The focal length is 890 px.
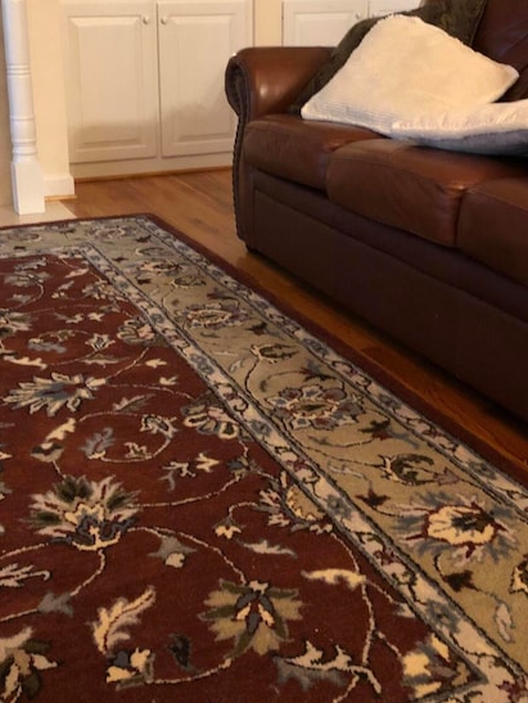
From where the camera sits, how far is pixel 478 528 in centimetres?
152

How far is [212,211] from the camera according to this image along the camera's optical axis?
145 inches

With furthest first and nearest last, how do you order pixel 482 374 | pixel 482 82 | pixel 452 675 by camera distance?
1. pixel 482 82
2. pixel 482 374
3. pixel 452 675

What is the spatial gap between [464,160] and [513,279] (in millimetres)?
405

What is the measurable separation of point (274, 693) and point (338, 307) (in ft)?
5.05

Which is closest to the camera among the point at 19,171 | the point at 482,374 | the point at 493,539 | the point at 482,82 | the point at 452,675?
the point at 452,675

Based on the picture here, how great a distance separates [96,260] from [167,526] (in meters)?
1.62

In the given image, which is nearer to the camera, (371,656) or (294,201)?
(371,656)

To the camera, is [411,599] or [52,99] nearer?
[411,599]

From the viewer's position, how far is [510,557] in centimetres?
145

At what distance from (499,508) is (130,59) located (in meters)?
3.21

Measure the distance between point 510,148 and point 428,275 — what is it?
340mm

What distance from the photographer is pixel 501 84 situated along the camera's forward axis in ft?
7.90

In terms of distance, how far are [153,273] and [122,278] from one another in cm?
11

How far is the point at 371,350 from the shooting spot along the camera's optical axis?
2.28 m

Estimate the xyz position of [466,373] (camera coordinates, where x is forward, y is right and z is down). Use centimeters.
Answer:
(197, 44, 5)

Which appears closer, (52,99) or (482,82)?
(482,82)

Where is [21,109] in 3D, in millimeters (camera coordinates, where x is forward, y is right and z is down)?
(3545, -994, -987)

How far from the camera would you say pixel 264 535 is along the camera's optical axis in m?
1.49

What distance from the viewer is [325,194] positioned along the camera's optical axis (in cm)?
248

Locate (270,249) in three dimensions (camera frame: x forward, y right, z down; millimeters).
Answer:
(2877, 21, -331)

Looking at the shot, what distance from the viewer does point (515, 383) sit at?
5.94 feet

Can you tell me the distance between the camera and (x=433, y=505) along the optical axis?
1587mm
